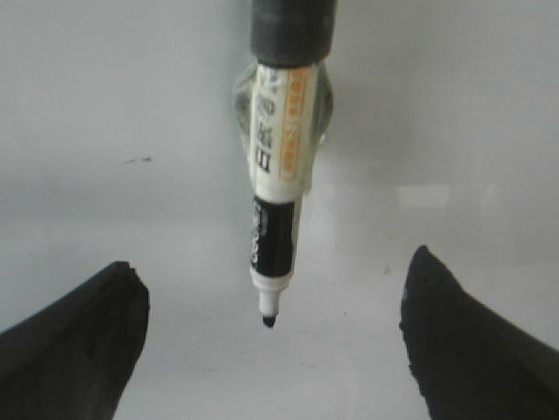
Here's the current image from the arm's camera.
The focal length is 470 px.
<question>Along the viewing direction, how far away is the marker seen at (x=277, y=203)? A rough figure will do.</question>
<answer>Approx. 14 cm.</answer>
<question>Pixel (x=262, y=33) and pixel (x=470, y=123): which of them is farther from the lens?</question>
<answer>Pixel (x=470, y=123).</answer>
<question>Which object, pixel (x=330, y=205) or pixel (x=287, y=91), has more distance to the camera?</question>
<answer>Pixel (x=330, y=205).</answer>
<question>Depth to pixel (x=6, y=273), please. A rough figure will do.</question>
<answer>Approx. 19 cm.</answer>
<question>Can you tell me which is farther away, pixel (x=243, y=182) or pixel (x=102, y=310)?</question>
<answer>Pixel (x=243, y=182).</answer>
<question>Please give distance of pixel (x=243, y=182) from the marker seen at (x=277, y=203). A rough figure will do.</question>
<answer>Approx. 3 cm.</answer>
